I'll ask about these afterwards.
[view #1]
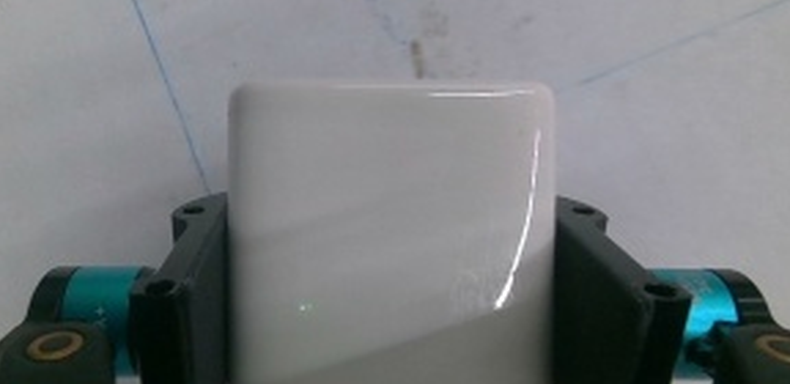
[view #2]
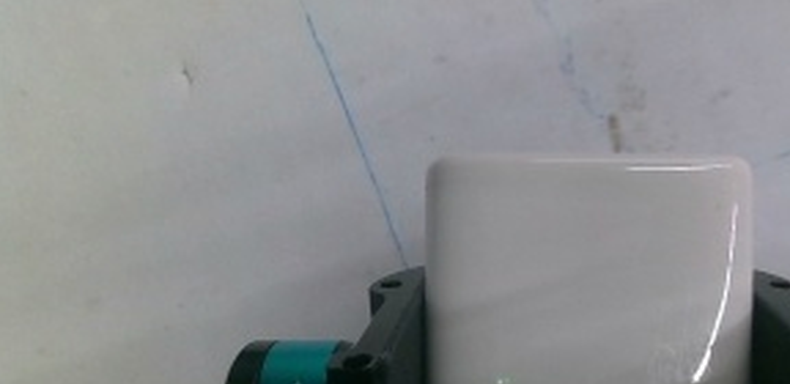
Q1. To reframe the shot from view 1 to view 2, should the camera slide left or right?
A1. left

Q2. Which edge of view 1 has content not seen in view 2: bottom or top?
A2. bottom

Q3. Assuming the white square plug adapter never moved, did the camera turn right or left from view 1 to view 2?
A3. left

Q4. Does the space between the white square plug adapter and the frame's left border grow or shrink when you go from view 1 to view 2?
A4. grow

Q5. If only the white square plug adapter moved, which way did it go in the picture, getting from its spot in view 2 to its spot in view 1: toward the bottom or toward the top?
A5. toward the top

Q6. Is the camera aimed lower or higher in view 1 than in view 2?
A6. lower

